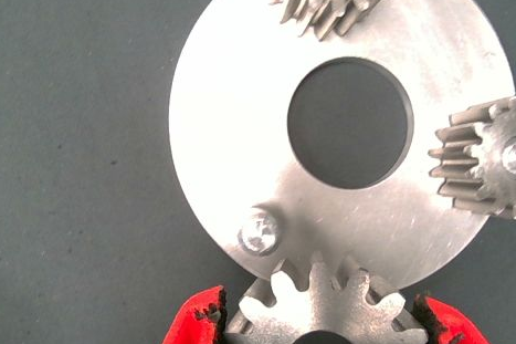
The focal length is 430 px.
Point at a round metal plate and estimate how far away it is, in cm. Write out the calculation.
Pixel: (243, 62)
Edges: (170, 102), (449, 123)
Size in the image = √((449 − 170)² + (123 − 102)²) = 280 px
Physical size ≈ 10.7 cm
Distance = focal length × physical size / size in the image = 430 × 10.7 / 280 = 16.4 cm
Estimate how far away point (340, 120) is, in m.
0.17
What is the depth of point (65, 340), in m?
0.17
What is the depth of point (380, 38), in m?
0.17
